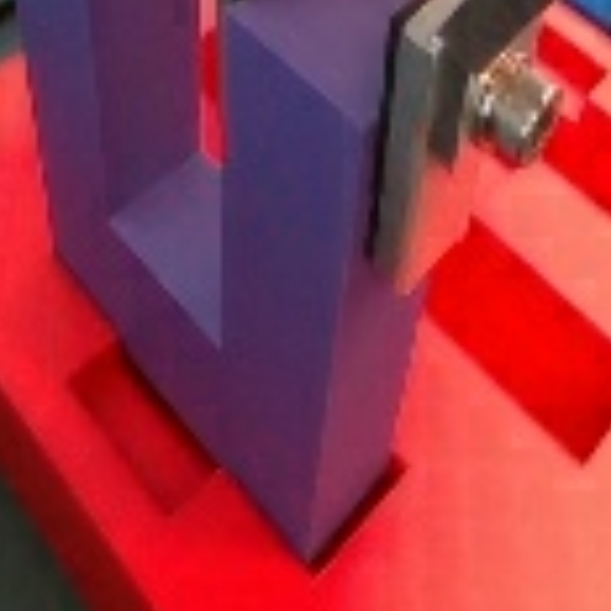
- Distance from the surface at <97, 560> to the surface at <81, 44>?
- 93 millimetres
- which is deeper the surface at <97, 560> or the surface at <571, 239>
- The surface at <571, 239>
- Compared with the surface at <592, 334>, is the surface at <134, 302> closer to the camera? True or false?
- True
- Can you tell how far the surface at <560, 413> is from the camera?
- 257 millimetres
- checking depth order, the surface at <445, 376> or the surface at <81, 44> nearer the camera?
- The surface at <81, 44>
